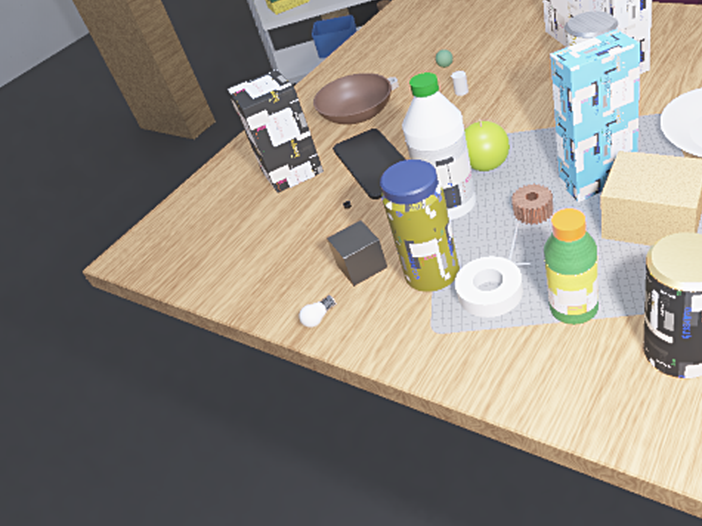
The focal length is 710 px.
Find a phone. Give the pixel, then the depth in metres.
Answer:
[368,158], 0.946 metres

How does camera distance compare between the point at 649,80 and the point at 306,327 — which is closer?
the point at 306,327

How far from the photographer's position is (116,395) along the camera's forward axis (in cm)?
201.5

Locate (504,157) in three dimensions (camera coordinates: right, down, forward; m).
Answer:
(0.189, -0.130, 0.851)

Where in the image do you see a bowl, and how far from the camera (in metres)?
[353, 98], 1.075 metres

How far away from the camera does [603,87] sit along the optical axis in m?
0.70

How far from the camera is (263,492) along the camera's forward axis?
1.67 meters

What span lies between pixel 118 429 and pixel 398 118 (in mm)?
1289

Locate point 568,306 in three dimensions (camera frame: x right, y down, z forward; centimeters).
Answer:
(20.6, 4.2, 65.6)

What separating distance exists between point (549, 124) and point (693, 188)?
0.28 meters

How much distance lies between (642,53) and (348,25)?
126.0 centimetres

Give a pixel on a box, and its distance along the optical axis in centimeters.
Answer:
(277, 129), 89.9 centimeters

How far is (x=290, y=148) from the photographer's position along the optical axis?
3.027 ft

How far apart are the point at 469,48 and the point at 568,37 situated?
28.9 cm

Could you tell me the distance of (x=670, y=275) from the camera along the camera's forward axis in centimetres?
52.9

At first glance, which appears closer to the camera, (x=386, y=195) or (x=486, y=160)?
(x=386, y=195)

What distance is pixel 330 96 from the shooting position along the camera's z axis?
1071 mm

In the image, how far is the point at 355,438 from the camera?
1708mm

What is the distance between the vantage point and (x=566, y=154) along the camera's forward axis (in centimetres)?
76.8

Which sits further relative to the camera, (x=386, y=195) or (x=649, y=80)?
(x=649, y=80)

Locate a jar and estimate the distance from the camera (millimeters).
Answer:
[420, 225], 682 millimeters
